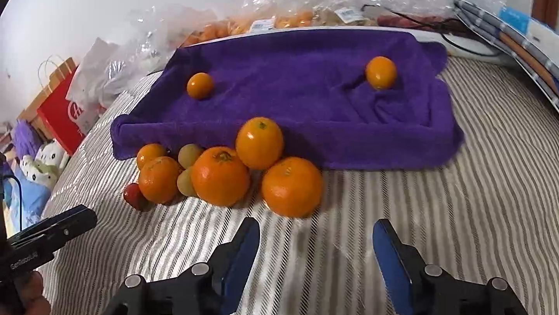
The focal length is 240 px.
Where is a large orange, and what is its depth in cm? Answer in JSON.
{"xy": [220, 178], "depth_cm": 14.7}
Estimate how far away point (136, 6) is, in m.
0.401
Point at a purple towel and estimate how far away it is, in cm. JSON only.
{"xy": [305, 80], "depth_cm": 26.5}
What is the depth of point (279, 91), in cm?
25.5
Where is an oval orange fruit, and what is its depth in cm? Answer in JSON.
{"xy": [259, 143], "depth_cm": 14.4}
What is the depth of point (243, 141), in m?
0.145
